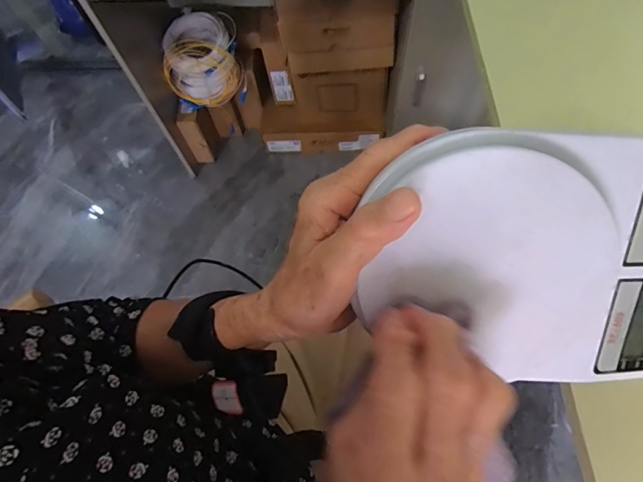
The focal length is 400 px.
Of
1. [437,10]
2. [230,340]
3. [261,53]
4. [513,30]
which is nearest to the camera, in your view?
[230,340]

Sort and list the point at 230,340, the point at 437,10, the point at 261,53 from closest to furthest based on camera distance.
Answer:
the point at 230,340, the point at 437,10, the point at 261,53

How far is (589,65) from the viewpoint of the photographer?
0.398m

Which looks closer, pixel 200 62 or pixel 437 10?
pixel 437 10

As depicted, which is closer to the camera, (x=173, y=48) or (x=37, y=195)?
(x=173, y=48)

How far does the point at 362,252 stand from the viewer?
0.202 meters

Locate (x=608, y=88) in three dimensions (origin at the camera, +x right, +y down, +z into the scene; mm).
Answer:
(300, -160, 387)

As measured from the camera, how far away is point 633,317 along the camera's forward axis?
0.241 m

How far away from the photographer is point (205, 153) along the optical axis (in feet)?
3.991

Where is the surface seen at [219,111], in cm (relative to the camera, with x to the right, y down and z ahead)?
(-29.2, -37.8, 115.4)

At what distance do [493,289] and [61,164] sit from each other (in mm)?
1503

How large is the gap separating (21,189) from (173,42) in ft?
2.341

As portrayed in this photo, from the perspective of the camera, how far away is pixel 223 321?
27.4 cm

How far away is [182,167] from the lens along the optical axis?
48.36 inches

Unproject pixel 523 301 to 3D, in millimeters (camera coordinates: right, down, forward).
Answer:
(113, 33, 220)

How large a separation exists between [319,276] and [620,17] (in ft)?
1.582

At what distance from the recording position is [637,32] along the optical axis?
1.326 ft

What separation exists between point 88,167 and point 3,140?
321 millimetres

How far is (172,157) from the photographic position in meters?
1.229

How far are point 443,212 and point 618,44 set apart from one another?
0.385m

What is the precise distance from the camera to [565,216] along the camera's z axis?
0.653 ft

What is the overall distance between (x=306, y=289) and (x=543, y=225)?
0.130m

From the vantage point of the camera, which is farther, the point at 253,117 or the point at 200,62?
the point at 253,117
